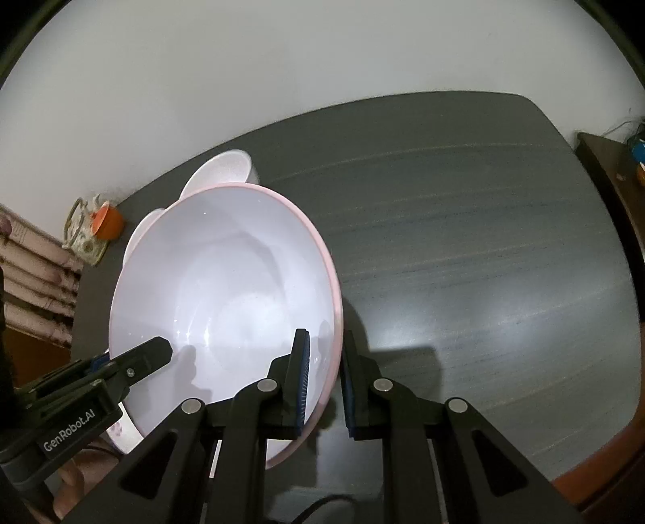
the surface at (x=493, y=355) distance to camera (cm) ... 17.8
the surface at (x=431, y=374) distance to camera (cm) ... 19.0
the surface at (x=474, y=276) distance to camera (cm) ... 20.7
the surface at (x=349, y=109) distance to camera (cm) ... 33.5
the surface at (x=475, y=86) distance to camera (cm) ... 27.7
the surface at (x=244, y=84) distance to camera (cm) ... 29.3
